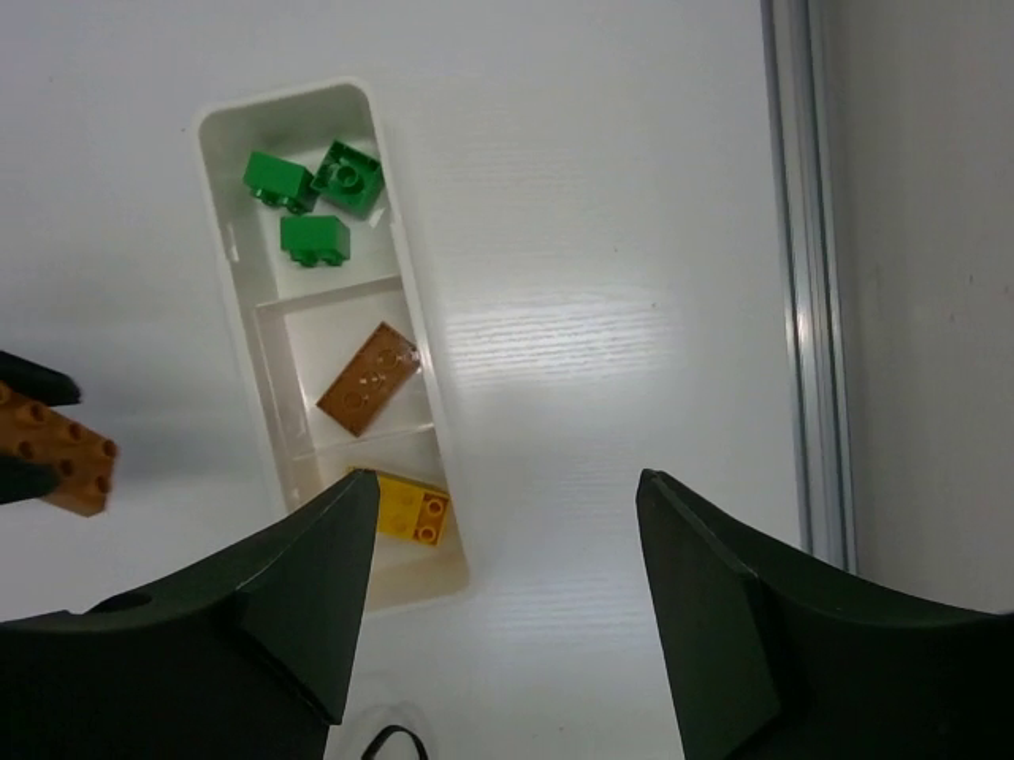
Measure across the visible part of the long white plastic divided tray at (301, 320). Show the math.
Real size ≈ 27.8 cm
Edges: (280, 93), (389, 607)
Size in pixels = sqrt((389 - 280)^2 + (607 - 93)^2) = 525 px
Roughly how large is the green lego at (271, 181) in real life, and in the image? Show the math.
Real size ≈ 4.0 cm
Edges: (246, 172), (316, 197)
Size in pixels = sqrt((316 - 246)^2 + (197 - 172)^2) = 74 px
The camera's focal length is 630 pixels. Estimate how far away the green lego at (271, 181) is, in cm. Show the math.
Distance from the camera = focal length * real size / size in pixels = 630 * 4.0 / 74 = 34.1 cm
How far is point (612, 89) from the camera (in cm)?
38.3
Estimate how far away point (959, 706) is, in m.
0.047
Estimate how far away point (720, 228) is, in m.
0.386
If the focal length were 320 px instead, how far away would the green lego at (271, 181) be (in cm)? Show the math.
Distance from the camera = focal length * real size / size in pixels = 320 * 4.0 / 74 = 17.3 cm
